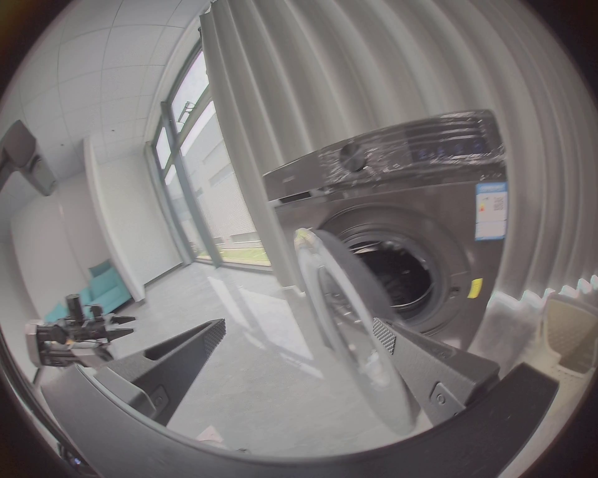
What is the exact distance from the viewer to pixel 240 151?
0.999 meters

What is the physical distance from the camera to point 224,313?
1.251 meters

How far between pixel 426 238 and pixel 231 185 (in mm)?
1713

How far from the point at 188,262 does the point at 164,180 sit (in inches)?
72.88

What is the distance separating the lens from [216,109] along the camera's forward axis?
898mm

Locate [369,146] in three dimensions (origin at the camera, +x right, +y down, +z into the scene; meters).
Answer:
(0.134, -0.177, 0.270)

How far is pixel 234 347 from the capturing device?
876mm

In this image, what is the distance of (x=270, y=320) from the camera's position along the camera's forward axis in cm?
105.3

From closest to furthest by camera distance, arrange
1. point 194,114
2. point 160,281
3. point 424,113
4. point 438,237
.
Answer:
point 438,237
point 424,113
point 194,114
point 160,281

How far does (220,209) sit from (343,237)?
74.47 inches

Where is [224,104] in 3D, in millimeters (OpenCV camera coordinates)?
(-530, -950, 871)

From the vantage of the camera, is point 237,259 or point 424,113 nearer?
point 424,113

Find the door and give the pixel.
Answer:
(349, 323)

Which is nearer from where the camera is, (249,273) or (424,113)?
(424,113)

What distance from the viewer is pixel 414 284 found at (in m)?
0.497

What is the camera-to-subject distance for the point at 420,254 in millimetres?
302

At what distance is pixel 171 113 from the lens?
5.265 feet

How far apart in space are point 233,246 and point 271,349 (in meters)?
1.591
